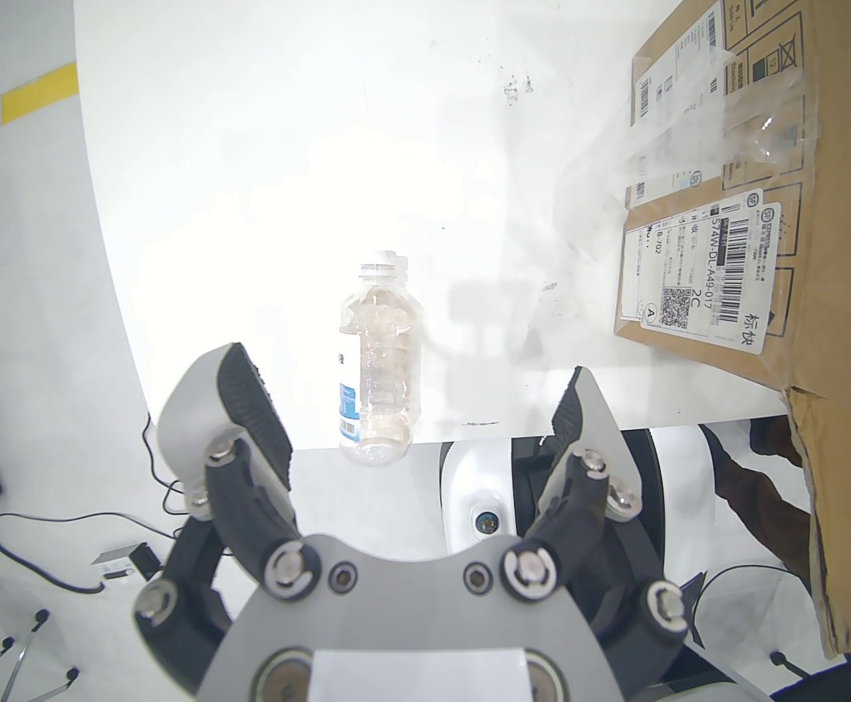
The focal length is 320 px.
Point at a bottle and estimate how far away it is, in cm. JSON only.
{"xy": [379, 330], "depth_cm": 27.3}
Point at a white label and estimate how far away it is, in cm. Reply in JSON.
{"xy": [693, 59], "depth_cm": 16.3}
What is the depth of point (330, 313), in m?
0.306
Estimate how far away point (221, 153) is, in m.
0.284
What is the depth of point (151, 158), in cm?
28.9
